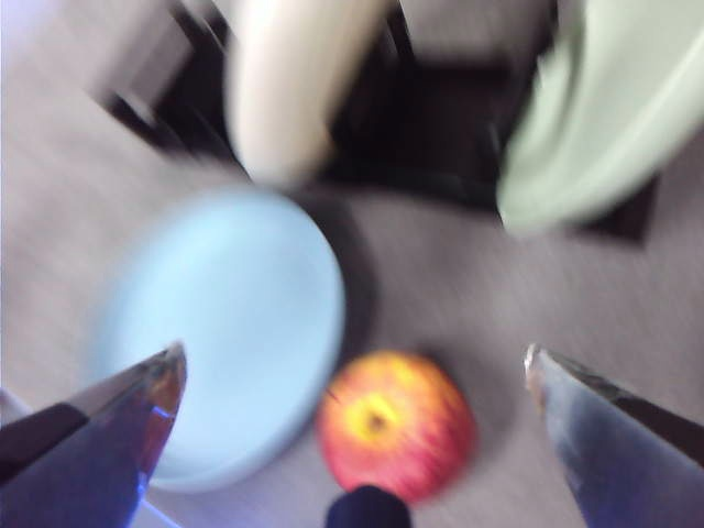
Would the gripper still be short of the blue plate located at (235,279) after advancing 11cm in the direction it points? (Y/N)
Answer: Y
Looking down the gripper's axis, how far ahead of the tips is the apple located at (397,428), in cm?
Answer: Around 6.5cm forward.
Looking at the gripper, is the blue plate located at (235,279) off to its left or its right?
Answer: It's left for the blue plate located at (235,279).
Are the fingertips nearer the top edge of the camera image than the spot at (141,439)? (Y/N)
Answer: Y.
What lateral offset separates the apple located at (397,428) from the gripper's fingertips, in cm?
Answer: Roughly 1.7cm to the right.
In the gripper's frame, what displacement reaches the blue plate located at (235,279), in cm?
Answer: You'd move 8.9cm to the left, 6.9cm down and 21.4cm forward.
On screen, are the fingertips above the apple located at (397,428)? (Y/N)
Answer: Y.
